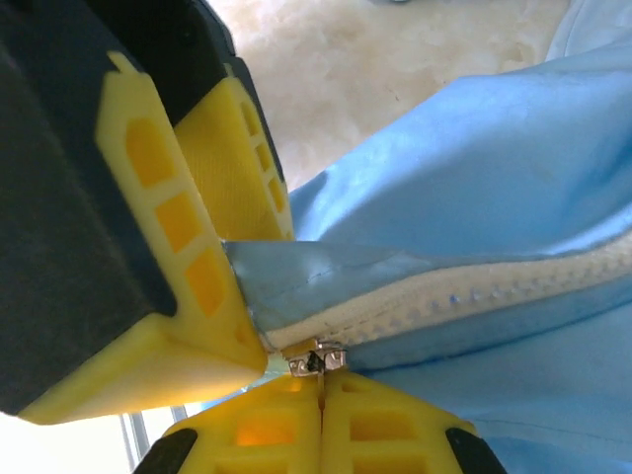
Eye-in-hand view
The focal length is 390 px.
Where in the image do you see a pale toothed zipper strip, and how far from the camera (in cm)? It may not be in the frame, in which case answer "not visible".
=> (x=474, y=296), 9 cm
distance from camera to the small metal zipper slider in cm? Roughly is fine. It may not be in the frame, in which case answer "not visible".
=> 9
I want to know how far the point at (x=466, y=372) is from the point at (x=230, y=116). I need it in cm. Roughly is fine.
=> 10
